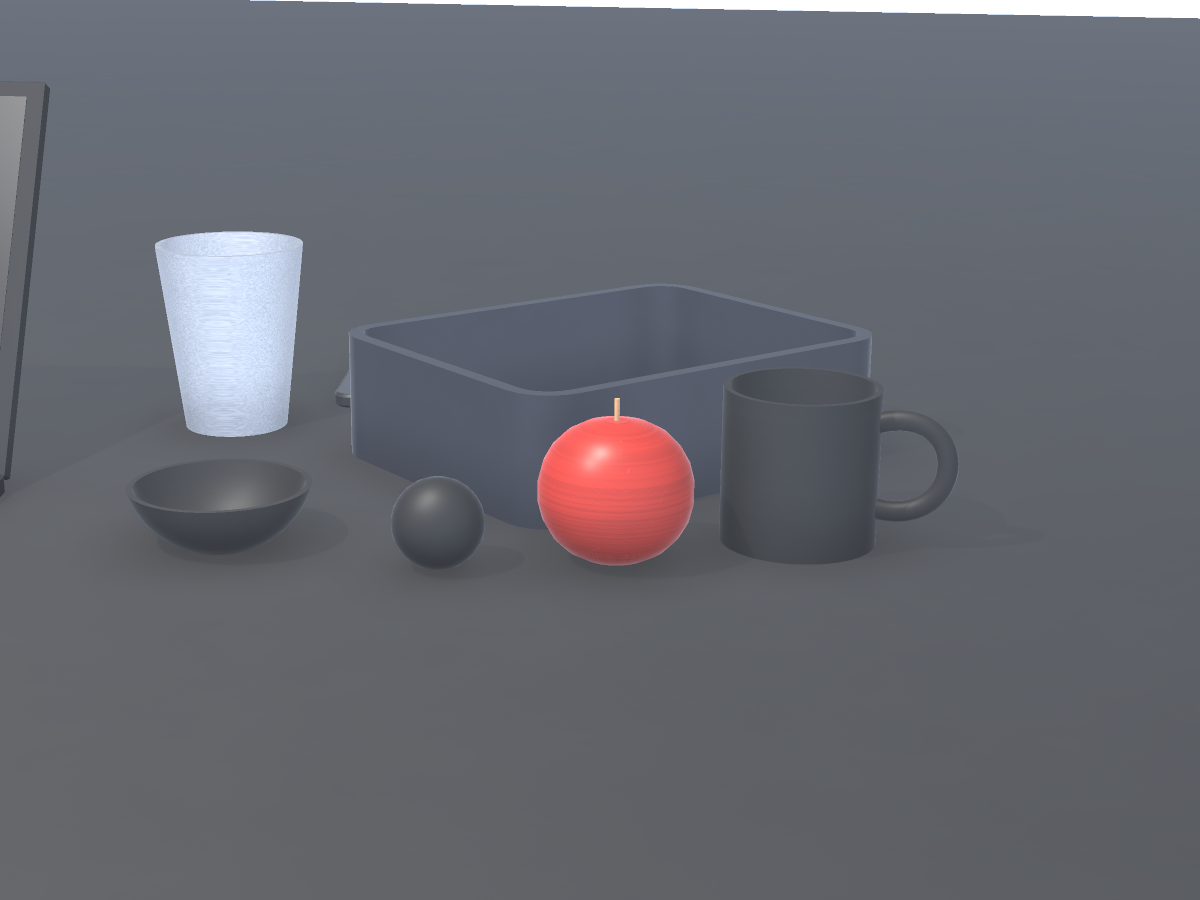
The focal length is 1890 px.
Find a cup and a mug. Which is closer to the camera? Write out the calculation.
Cup: pixel (232, 327), depth ≈ 104.8 cm
Mug: pixel (814, 465), depth ≈ 86.3 cm
Comparison: 86.3 < 104.8
Answer: mug
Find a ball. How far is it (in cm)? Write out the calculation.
Position in the image: (437, 523)
Edge pixels: (391, 523), (484, 523)
Apparent size = 484 - 391 = 93 px
Real size ≈ 4.2 cm
Depth = focal length * real size / apparent size = 1890 * 4.2 / 93 = 85.4 cm
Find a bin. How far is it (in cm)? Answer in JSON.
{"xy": [561, 352], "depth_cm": 112.8}
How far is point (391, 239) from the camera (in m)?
1.697
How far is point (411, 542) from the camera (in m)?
0.844
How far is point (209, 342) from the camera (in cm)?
105.2
